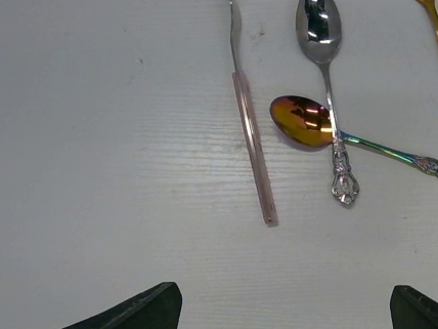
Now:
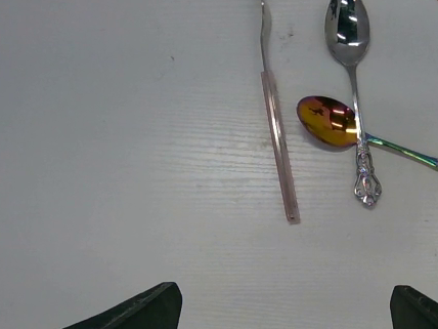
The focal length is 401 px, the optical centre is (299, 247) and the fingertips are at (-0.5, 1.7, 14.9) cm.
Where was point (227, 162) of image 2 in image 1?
[202, 166]
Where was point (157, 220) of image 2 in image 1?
[134, 227]
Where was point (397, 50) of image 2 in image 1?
[370, 47]
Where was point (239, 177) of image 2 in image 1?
[215, 181]
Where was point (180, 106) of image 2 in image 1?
[151, 110]
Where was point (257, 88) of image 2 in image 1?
[229, 89]
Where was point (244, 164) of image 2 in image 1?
[219, 167]
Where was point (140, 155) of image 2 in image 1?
[113, 162]
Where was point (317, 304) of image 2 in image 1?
[300, 307]
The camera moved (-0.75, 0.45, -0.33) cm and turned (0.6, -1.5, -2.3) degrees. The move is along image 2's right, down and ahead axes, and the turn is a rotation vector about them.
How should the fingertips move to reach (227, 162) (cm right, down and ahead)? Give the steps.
Same point in image 1: (202, 166)
Lens distortion: small
Without the rotation = (202, 166) rotated by (-0.6, 1.5, 2.3) degrees = (216, 167)
Parallax in x = 216 - 227 = -11 px
Pixels from centre = 216 - 299 = -83 px
Depth = (focal length * move right - pixels from centre * move ahead) / parallax = (401 * (-0.75) - (-83) * (-0.33)) / (-11) = (-300.75 - 27.39) / (-11) = -328.14 / (-11) = 29.8 cm
Right of the camera = (x - centre x) * depth / focal length = (227 - 299) * 29.8 / 401 = -5.4 cm
Down from the camera = (y - centre y) * depth / focal length = (162 - 247) * 29.8 / 401 = -6.3 cm
Offset = (right, down, depth) - fingertips = (-5.4, -6.3, 29.8) - (-0.5, 1.7, 14.9) = (-4.9, -8.0, 14.9) cm
Between the fingers? no
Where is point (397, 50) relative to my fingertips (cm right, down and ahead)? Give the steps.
Same point in image 1: (370, 47)
Lens distortion: small
Without the rotation = (370, 47) rotated by (-0.6, 1.5, 2.3) degrees = (388, 54)
Parallax in x = 388 - 397 = -9 px, too small to triangulate
Depth by eye ~ 31.1 cm
Right of the camera ~ 7.7 cm
Down from the camera ~ -15.4 cm
Offset = (right, down, depth) - fingertips = (7.7, -15.4, 31.1) - (-0.5, 1.7, 14.9) = (8.2, -17.1, 16.2) cm
Between the fingers? no
